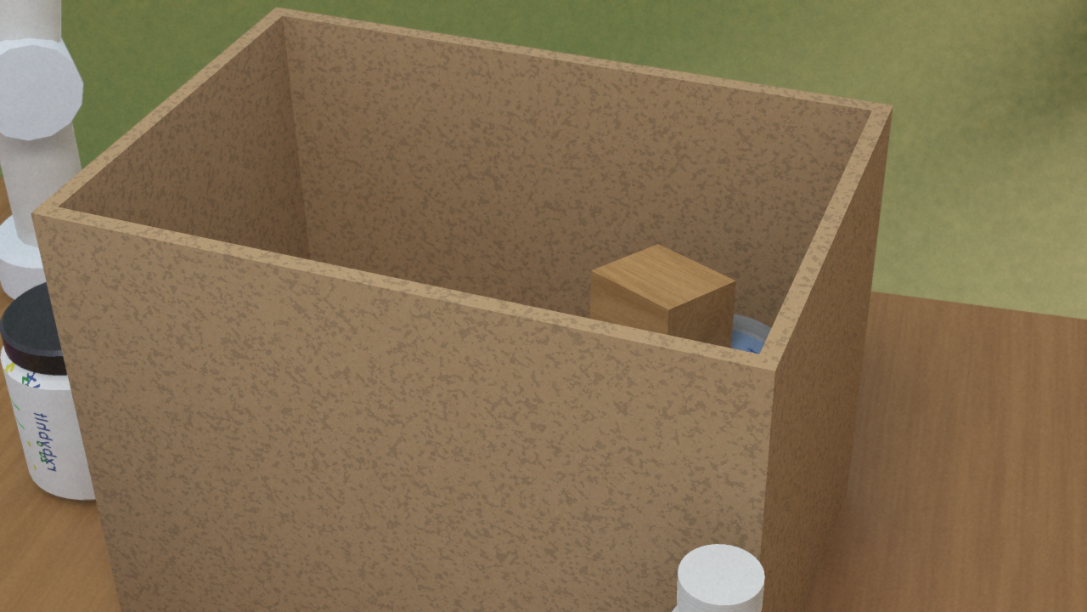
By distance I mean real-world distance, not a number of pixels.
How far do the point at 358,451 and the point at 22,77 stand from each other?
36.8 centimetres

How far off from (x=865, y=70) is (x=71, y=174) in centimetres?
192.2

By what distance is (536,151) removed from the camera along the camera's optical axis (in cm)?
78.5

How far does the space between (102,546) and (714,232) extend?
336mm

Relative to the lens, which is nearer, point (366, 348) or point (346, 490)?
point (366, 348)

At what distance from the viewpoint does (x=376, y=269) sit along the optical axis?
0.86m

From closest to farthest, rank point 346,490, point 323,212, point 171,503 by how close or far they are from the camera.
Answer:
point 346,490, point 171,503, point 323,212

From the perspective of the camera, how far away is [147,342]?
668 millimetres

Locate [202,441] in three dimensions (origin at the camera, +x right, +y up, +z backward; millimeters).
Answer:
(-142, -56, -689)

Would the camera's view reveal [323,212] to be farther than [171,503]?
Yes

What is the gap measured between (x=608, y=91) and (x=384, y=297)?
194 millimetres

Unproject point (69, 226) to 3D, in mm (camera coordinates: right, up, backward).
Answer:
(-185, 31, -648)

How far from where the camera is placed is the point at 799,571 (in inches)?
28.53

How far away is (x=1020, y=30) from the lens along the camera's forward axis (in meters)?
2.79

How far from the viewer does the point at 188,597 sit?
2.470ft

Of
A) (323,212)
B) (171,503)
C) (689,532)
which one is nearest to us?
(689,532)

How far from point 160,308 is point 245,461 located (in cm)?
7.6

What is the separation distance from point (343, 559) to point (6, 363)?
224 mm

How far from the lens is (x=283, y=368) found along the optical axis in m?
0.65

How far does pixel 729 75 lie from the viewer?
2.68 metres

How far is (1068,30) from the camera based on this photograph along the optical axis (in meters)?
2.79

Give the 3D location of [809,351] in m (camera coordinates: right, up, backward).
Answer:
(0.100, -0.017, -0.626)

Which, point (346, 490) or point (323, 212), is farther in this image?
point (323, 212)
